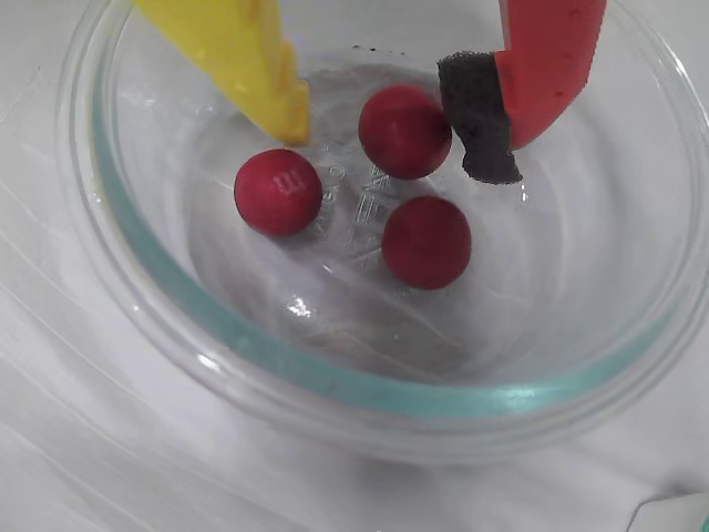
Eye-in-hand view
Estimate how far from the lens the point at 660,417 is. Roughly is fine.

The depth is 5 in.

